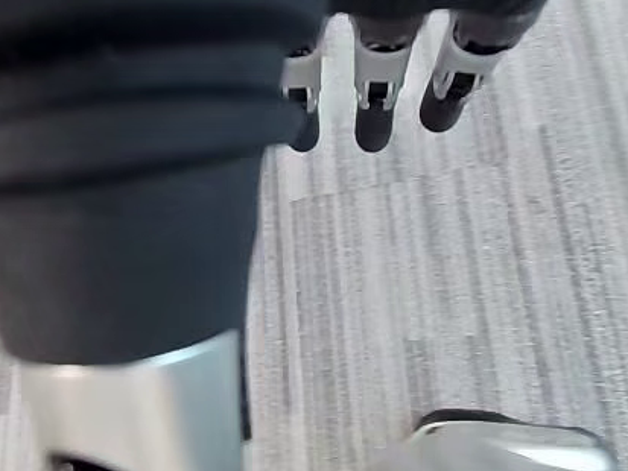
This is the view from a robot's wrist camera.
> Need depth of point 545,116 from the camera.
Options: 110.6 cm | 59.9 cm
59.9 cm
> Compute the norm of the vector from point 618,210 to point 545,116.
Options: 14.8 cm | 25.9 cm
14.8 cm
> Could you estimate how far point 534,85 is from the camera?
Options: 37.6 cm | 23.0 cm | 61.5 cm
61.5 cm
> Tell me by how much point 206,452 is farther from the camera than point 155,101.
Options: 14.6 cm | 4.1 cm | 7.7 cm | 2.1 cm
2.1 cm
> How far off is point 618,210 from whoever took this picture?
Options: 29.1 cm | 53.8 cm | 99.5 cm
53.8 cm
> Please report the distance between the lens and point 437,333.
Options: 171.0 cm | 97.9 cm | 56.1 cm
56.1 cm
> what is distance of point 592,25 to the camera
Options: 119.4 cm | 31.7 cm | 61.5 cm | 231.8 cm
61.5 cm
